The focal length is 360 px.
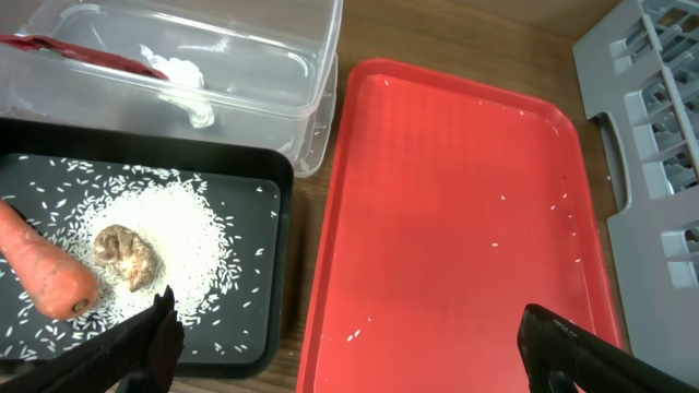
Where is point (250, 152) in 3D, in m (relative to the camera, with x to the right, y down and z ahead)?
(-0.088, -0.040, 0.315)

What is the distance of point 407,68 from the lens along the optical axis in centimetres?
43.3

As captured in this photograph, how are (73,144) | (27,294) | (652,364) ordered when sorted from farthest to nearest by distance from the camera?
(652,364), (73,144), (27,294)

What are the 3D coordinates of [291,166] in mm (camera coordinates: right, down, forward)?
(-51, -27, 312)

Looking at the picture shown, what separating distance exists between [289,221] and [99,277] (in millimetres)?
155

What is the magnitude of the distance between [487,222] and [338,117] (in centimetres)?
19.9

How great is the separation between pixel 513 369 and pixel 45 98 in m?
0.498

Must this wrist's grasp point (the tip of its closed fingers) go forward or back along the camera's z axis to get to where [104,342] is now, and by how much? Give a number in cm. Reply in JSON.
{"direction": "back", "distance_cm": 2.5}

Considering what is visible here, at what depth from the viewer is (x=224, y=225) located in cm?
31.6

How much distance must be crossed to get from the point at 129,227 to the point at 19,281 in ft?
0.267

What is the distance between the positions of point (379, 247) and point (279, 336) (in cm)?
12.1

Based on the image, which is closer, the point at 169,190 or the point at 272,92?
the point at 169,190

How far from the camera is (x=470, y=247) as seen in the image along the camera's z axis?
359 mm

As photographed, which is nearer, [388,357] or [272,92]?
[388,357]

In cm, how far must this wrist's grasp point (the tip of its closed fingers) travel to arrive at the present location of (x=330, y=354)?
21.5

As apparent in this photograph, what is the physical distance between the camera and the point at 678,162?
36.9 centimetres

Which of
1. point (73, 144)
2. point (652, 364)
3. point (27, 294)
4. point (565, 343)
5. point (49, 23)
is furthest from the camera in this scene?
point (49, 23)

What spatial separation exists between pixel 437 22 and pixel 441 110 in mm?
169

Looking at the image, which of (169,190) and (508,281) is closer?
(169,190)

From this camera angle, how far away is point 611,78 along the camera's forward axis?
469 millimetres

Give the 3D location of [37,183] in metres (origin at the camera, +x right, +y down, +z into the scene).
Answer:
(-0.267, -0.012, 0.300)

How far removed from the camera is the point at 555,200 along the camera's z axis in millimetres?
408

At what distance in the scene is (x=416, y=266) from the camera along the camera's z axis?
338 mm

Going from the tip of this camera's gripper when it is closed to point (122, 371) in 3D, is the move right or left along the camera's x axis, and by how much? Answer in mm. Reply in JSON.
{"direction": "left", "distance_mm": 46}

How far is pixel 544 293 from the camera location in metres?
0.354

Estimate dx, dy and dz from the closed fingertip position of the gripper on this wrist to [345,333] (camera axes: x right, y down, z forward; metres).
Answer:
(-0.002, 0.081, 0.203)

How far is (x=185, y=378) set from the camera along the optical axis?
10.29 inches
